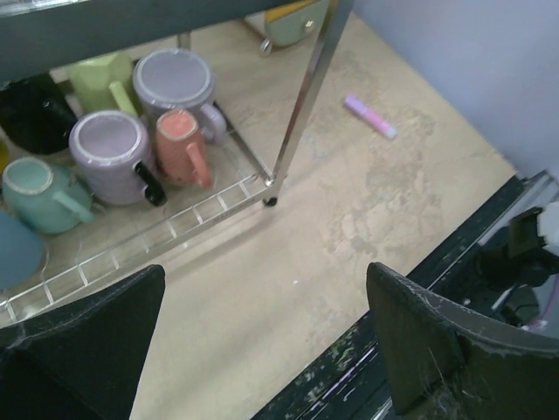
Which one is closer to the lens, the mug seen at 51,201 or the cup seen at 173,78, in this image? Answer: the mug
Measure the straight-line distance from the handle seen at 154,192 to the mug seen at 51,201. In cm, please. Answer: about 10.9 centimeters
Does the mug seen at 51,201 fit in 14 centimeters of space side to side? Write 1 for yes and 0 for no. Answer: 1
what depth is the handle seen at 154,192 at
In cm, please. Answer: about 40.6 centimeters
